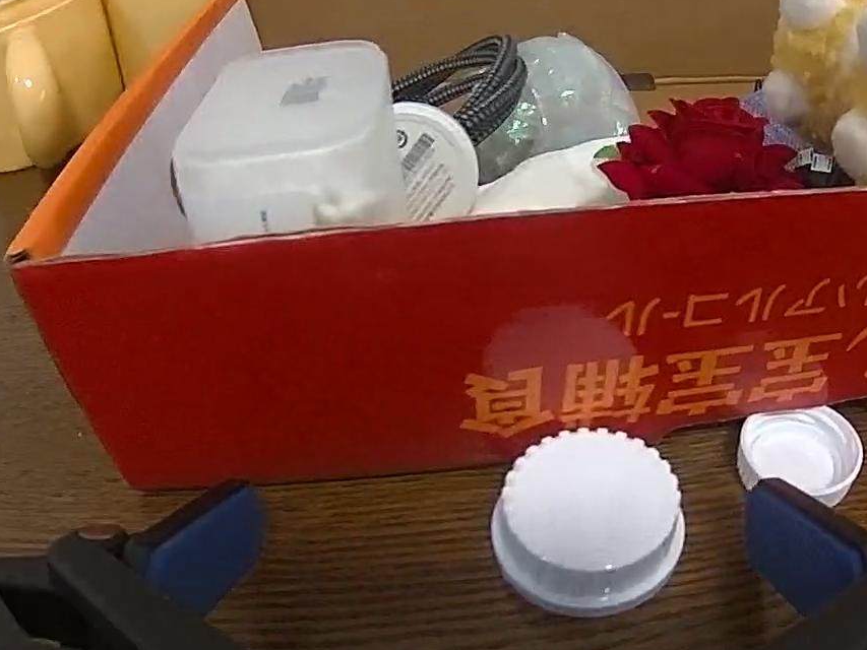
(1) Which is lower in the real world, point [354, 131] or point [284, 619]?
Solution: Point [284, 619].
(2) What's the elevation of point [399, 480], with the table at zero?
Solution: Roughly 0.0 cm.
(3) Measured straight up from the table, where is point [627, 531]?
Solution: Roughly 1.6 cm.
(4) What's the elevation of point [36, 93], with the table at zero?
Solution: Roughly 5.0 cm.
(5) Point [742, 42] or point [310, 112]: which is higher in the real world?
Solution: Point [310, 112].
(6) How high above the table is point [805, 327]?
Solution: Roughly 3.8 cm.
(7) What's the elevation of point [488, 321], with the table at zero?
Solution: Roughly 5.0 cm.
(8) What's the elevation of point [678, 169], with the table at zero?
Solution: Roughly 4.7 cm.
